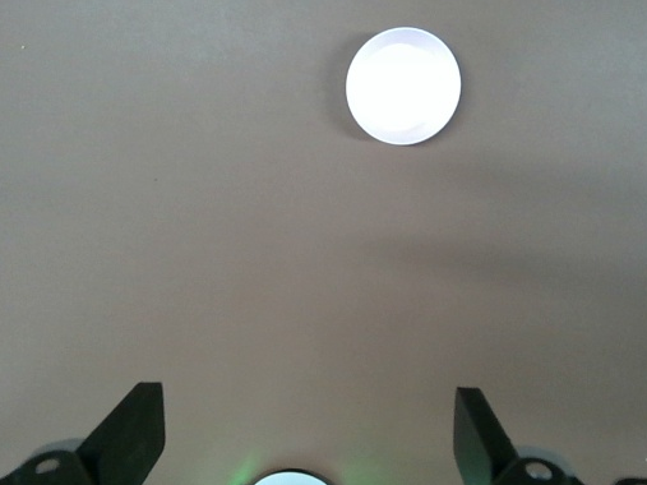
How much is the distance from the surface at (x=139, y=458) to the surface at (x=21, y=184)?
Around 59.3 cm
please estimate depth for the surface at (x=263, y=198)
Around 60.3 cm
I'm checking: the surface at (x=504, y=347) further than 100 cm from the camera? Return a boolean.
False
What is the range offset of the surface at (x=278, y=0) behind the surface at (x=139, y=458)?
Around 39.9 cm
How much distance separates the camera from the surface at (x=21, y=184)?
Around 61.9 cm
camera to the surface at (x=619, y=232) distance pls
Around 58.4 cm
